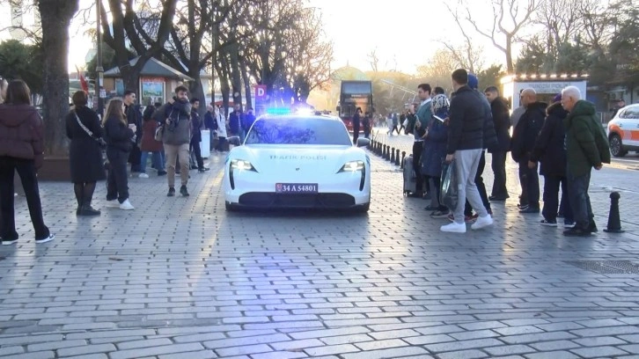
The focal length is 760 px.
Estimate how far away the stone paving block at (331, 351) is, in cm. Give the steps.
Edge pixels: (307, 354), (358, 349)
True size ≈ 32.1 cm
Size in the image = √((358 − 307)² + (354 − 349)²) = 51 px
Distance = focal length × true size ÷ size in the image = 760 × 32.1 ÷ 51 = 478.4 cm
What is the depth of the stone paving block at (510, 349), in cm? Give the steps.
Edge pixels: (489, 353), (532, 348)
True size ≈ 26.6 cm
Size in the image = √((532 − 489)² + (353 − 348)²) = 43 px
Distance = focal length × true size ÷ size in the image = 760 × 26.6 ÷ 43 = 470.1 cm
